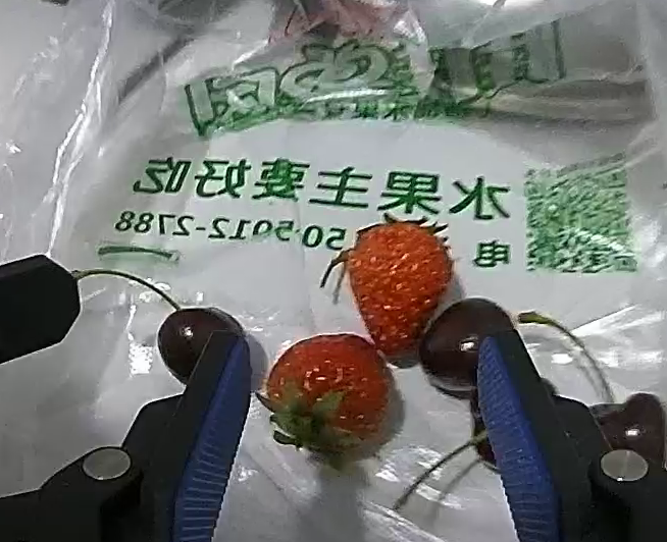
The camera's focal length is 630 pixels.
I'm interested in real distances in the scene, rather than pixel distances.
So how far is the spot at [347, 170] from the spot at [265, 87]? Roughly 2.3 inches in a straight line.
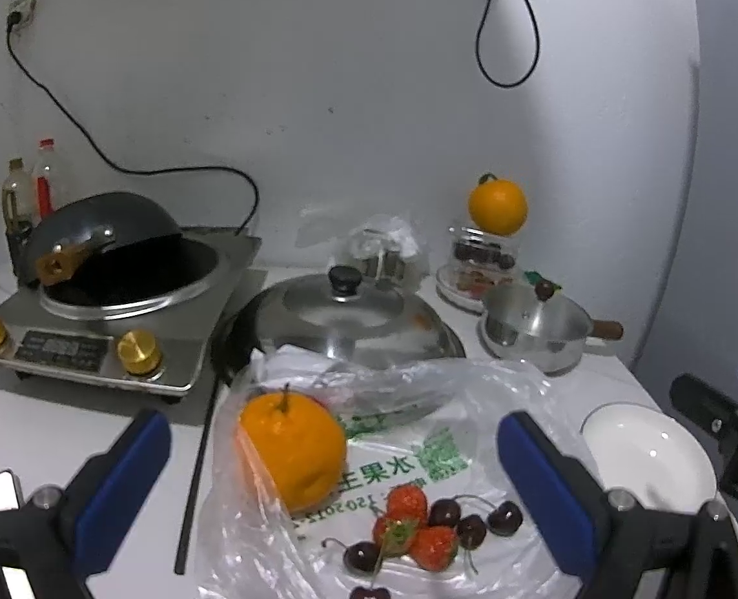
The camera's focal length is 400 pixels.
So how far is the empty white plate located at [650, 461] from the steel lid located at [347, 319]? Roughly 15.4 inches in a straight line.
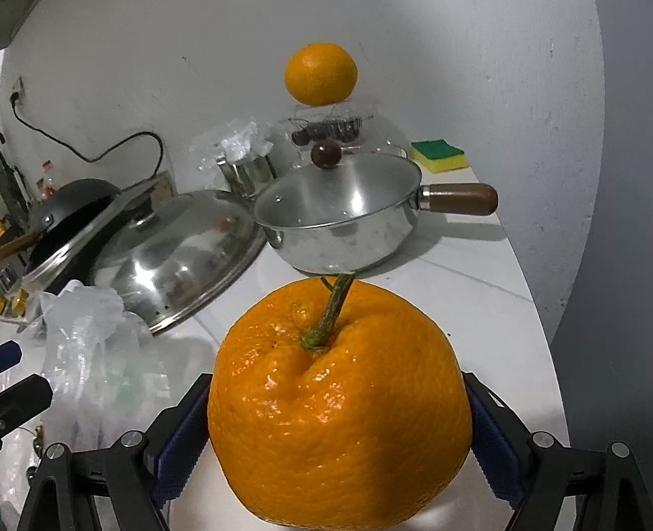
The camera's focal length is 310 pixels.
So how far is the spot at [228, 287] from the spot at [430, 426]? Roughly 10.9 inches in a straight line.
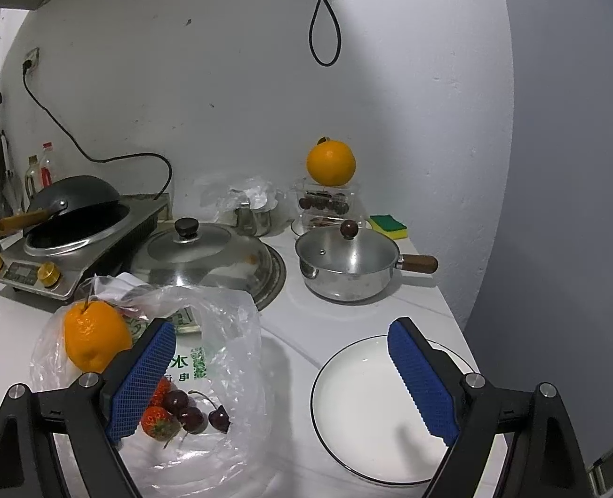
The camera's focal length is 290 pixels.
So how far is the orange located at [96, 336] from the spot at [470, 96]? Roughly 33.8 inches in a straight line.
